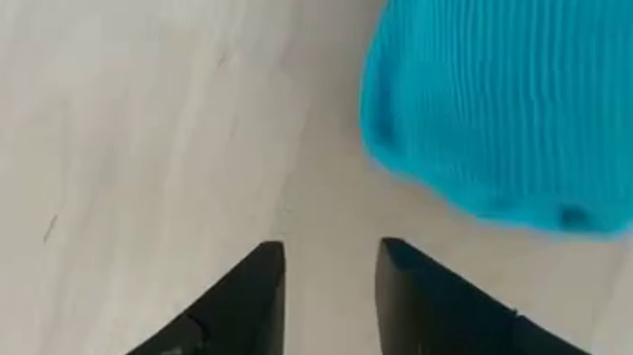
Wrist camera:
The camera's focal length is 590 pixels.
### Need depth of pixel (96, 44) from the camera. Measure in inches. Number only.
5.5

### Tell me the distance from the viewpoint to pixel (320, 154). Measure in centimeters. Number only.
14.7

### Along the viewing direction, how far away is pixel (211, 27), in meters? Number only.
0.142

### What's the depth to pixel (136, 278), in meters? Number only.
0.148

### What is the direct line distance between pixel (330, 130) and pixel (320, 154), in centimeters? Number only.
0.6

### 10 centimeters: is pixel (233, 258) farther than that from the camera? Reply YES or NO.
YES

